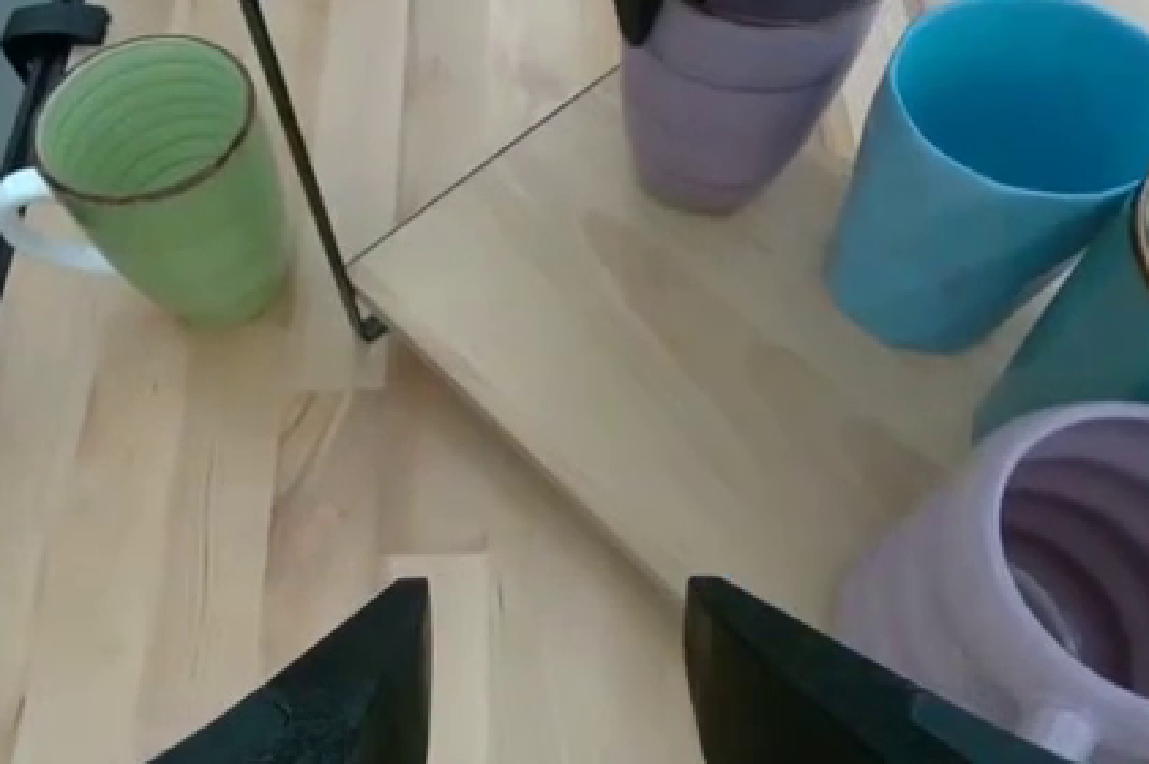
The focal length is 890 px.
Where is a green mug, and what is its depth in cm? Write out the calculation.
Position in the image: (197, 184)
Opposite edges: (124, 276), (218, 46)
Apparent size = √((218 − 124)² + (276 − 46)²) = 248 px
Physical size ≈ 10.0 cm
Distance = focal length × physical size / apparent size = 890 × 10.0 / 248 = 35.9 cm
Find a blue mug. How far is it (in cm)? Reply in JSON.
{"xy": [1033, 99], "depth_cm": 31.3}
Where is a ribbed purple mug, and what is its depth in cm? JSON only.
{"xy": [1106, 590], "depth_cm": 26.1}
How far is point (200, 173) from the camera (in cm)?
32.7
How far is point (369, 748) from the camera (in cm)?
7.0
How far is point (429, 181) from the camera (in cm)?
45.0
